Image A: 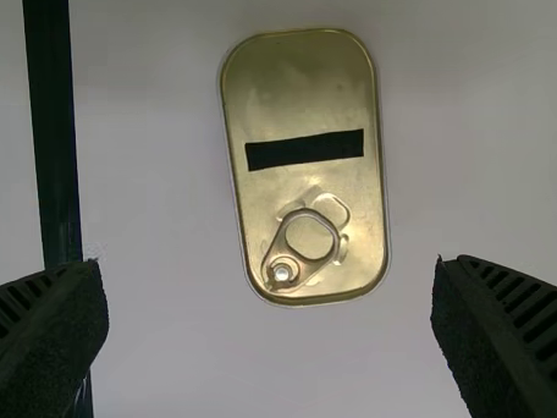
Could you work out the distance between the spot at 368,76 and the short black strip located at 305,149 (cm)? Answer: about 3.4 centimeters
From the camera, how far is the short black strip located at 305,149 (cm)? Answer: about 17.7 centimeters
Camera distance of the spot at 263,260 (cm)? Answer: about 18.5 centimeters
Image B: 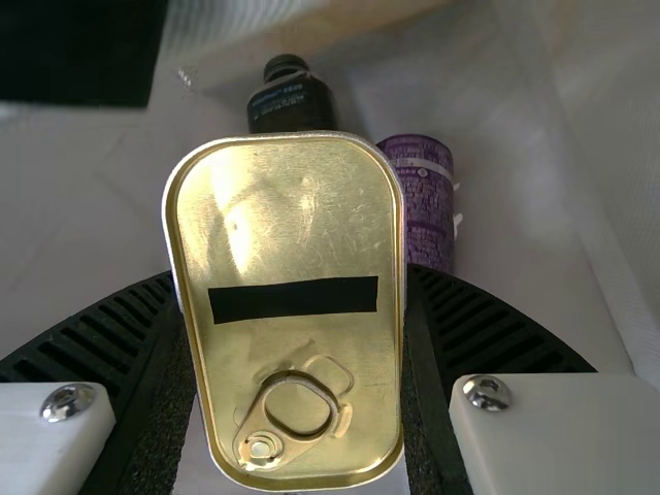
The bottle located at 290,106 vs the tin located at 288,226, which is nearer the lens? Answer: the tin
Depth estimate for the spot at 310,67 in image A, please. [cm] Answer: about 17.0 centimeters
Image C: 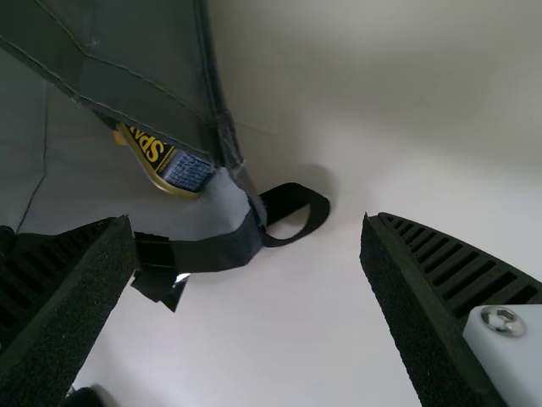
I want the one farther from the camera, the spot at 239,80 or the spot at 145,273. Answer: the spot at 239,80
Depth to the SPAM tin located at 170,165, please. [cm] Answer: about 25.9 centimeters
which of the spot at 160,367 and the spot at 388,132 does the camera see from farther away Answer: the spot at 160,367
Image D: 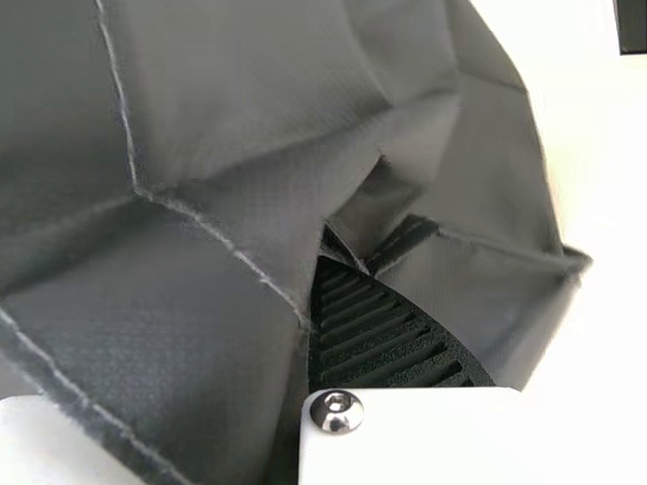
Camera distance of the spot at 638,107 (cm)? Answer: about 32.0 centimeters
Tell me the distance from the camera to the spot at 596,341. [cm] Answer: about 30.0 centimeters
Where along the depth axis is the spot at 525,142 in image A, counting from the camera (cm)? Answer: about 22.1 centimeters
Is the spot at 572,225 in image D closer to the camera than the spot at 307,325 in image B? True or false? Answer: false
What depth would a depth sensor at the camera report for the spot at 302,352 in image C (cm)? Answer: about 24.1 centimeters
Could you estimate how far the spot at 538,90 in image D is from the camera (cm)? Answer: about 36.3 centimeters
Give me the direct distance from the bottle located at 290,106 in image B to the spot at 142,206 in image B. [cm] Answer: about 18.6 centimeters
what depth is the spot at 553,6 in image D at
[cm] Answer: about 31.5 centimeters
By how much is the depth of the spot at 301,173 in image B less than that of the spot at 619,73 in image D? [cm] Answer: 24.0 centimeters
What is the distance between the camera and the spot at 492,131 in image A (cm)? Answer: about 22.0 centimeters
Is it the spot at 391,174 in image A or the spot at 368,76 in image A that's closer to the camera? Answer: the spot at 368,76 in image A
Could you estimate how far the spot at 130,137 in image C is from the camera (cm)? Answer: about 28.3 centimeters
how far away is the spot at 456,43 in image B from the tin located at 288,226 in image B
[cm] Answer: about 31.9 centimeters
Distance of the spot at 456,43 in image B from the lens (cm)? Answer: about 34.1 centimeters
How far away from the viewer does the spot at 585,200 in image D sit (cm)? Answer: about 32.4 centimeters
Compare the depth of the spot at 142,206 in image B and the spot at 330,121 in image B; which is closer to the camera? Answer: the spot at 330,121 in image B
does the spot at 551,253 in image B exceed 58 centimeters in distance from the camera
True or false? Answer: false
